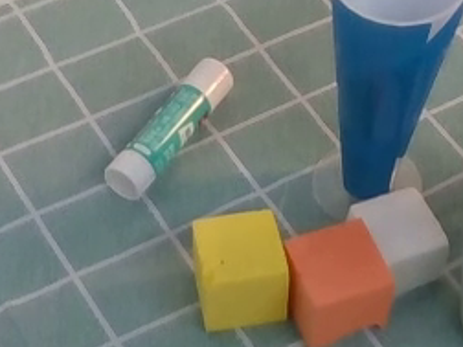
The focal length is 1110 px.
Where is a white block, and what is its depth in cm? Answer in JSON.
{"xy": [406, 230], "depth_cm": 47.2}
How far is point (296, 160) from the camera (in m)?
0.528
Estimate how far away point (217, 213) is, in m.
0.510
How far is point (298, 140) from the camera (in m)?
0.536
